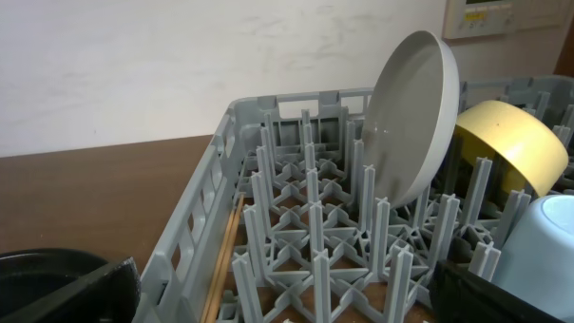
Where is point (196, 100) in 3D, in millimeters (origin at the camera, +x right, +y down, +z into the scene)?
(-177, -120, 598)

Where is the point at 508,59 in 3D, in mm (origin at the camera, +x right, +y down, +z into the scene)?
(432, -199, 599)

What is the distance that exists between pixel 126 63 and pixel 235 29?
20.9 centimetres

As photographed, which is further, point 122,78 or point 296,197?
point 122,78

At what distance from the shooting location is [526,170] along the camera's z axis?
272mm

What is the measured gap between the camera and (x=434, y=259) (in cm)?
27.4

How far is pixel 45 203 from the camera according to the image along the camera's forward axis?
46.4 cm

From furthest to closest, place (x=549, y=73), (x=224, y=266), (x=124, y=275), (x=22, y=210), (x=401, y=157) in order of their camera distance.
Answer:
(x=549, y=73) → (x=22, y=210) → (x=401, y=157) → (x=224, y=266) → (x=124, y=275)

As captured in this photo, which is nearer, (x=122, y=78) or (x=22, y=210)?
(x=22, y=210)

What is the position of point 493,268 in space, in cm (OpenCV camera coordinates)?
(13.5, 7.0, 20.2)

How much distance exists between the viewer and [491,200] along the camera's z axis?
0.35 meters

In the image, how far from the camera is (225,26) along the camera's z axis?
539 millimetres

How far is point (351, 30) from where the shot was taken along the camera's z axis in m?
0.56

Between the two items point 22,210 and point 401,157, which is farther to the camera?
point 22,210

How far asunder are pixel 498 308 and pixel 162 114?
627mm

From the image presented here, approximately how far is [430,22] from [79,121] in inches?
27.42

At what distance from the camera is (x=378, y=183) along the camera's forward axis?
0.37 m

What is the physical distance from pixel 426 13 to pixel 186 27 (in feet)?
1.40

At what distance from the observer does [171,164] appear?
0.54 metres

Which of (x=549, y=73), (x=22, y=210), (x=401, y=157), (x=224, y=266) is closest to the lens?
(x=224, y=266)

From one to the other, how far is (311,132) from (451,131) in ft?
0.82

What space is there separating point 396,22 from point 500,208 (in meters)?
0.37

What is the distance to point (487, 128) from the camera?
291 millimetres
